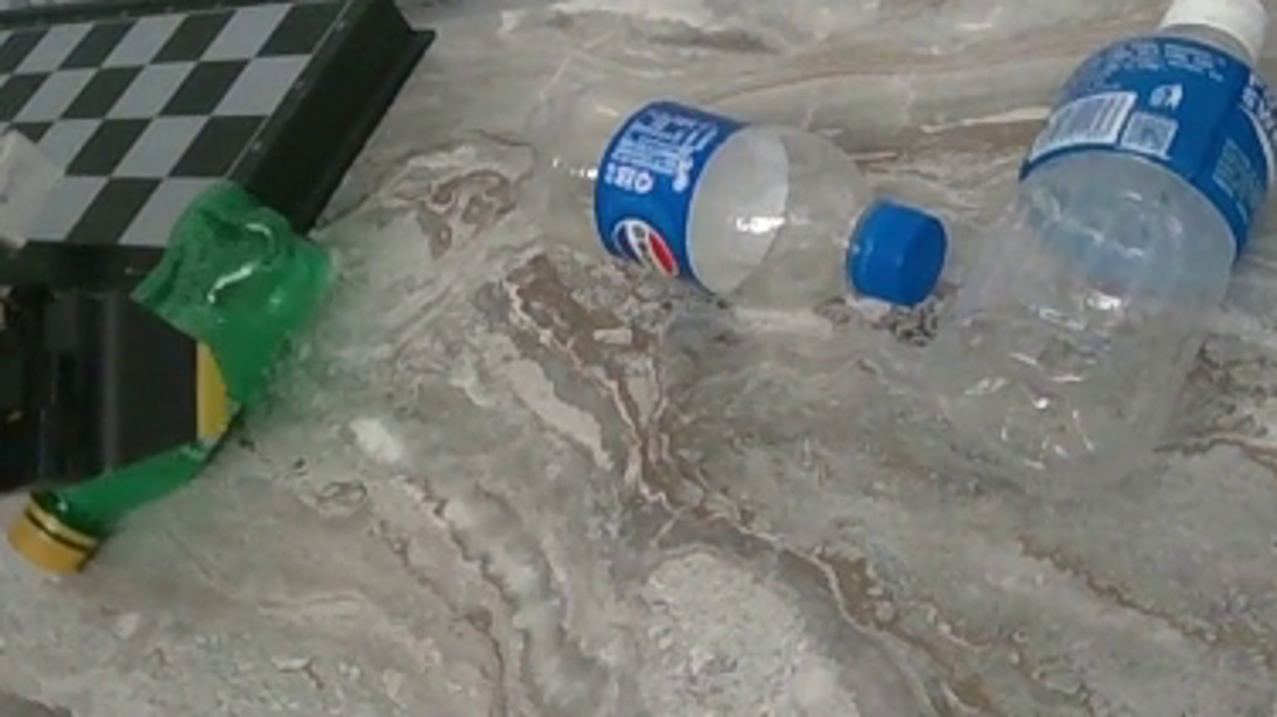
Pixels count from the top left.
If the box drawn around the blue cap at (898, 249) is expanded until it covers the green bottle at (242, 283) too, which vertical edge of the box stays where it was, the right or left one?
Right
Measured horizontally, which side edge of the photo is a shorter distance from the white cap at (1217, 5): right or left?
Right
To put a marker next to the green bottle at (242, 283) on the side nearest the white cap at (1217, 5), should it go on the left or right of the green bottle at (242, 283) in the photo?
Right
